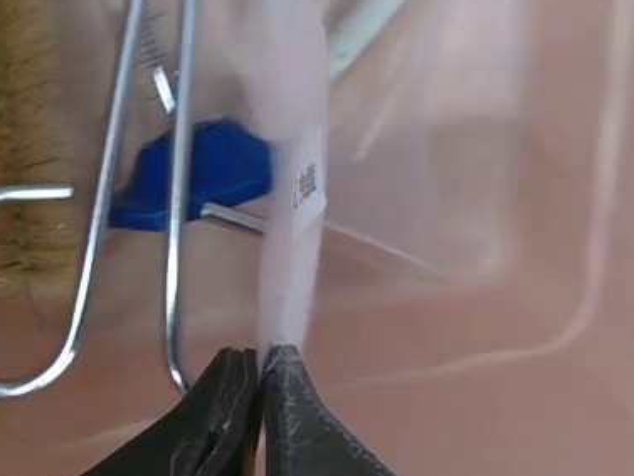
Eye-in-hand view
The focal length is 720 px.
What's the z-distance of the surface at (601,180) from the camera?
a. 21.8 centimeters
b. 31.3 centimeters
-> a.
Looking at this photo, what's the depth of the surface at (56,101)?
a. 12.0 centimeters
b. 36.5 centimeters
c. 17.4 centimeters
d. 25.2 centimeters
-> c.
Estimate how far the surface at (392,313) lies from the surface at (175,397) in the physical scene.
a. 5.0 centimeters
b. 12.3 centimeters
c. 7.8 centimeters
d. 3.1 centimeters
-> c.
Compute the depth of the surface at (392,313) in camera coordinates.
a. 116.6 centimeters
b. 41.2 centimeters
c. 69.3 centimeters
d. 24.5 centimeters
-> d.
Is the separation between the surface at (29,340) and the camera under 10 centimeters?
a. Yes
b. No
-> b.
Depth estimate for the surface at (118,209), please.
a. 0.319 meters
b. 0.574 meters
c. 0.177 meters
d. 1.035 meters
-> c.
